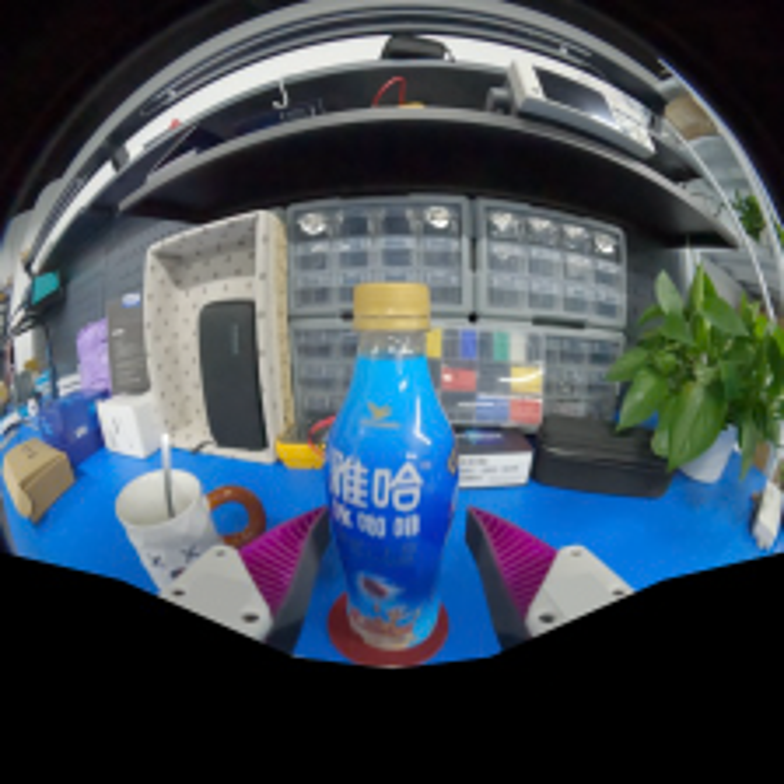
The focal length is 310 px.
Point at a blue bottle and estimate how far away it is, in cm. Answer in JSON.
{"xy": [390, 449], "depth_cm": 10.9}
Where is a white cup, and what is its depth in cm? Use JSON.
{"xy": [166, 544], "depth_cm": 13.6}
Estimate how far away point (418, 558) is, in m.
0.122
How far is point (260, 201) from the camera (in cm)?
50.2
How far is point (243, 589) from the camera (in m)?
0.071
